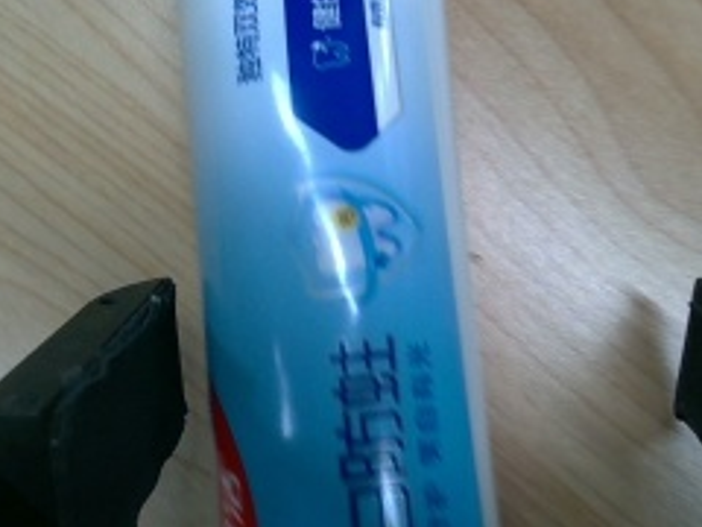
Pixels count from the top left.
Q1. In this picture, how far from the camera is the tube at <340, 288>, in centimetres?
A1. 7.9 centimetres or so.

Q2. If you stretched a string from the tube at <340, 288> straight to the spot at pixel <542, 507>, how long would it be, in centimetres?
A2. That's roughly 5.6 centimetres.

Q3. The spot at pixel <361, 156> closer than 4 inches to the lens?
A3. Yes

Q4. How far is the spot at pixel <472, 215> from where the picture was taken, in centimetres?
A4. Its depth is about 11.2 centimetres.

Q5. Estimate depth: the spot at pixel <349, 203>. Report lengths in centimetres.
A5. 8.1 centimetres, roughly.

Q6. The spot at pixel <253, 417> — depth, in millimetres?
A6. Somewhere near 80 millimetres.

